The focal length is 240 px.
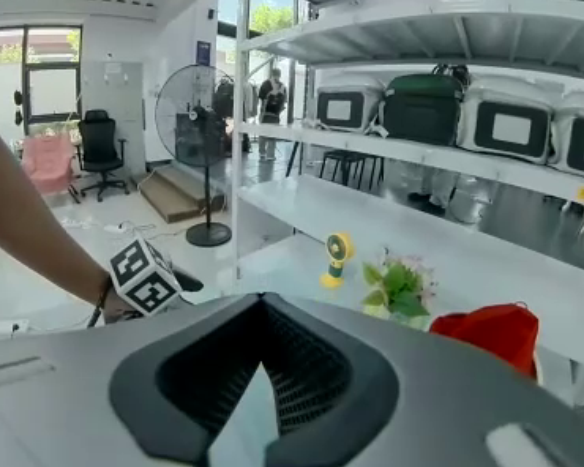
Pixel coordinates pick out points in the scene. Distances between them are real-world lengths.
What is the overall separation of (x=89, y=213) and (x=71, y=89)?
2.201 meters

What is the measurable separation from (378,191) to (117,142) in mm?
3707

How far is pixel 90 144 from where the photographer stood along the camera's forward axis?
2.328m

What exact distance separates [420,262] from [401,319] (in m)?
0.115

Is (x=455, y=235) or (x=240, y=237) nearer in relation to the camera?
(x=455, y=235)

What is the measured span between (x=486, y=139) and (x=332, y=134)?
517 mm

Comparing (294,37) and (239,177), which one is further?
(239,177)

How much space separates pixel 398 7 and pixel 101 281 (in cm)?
94.6

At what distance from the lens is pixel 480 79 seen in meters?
0.553

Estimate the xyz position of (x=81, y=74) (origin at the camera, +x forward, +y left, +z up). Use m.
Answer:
(2.061, 2.941, 2.054)

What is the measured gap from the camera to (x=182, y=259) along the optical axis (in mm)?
1790

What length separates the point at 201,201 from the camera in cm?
239.1

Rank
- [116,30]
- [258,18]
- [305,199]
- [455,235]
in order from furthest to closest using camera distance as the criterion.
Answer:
[258,18], [116,30], [305,199], [455,235]

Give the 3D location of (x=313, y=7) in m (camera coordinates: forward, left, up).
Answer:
(1.128, -0.183, 1.469)

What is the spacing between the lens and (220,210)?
254.0 cm

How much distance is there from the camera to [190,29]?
2971mm

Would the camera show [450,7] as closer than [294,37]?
Yes

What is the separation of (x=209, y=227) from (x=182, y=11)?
10.628ft

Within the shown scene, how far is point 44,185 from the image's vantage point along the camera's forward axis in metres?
1.891

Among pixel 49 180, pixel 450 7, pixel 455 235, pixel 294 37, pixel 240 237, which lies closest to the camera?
pixel 450 7

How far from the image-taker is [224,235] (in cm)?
210.3

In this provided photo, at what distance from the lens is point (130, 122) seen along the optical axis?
2.832 m

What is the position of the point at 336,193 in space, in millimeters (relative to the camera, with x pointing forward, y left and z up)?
(1400, -270, 234)
